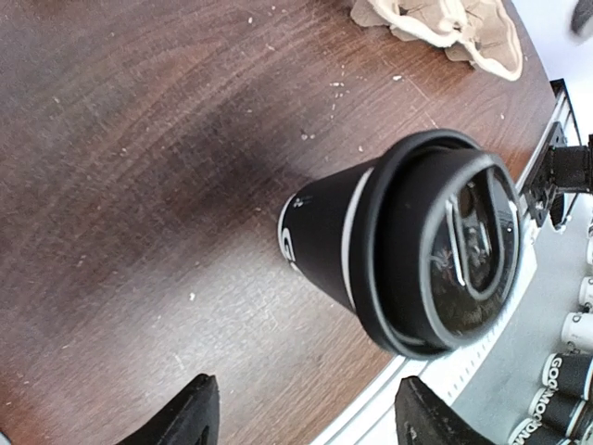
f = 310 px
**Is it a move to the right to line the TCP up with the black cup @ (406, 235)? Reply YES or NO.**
YES

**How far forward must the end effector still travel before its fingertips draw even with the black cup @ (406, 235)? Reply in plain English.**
0.6 inches more.

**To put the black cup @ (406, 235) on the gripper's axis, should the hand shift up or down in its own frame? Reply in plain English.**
You'd move up.

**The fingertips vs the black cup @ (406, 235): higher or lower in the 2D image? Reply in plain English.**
The fingertips are lower in the 2D image.

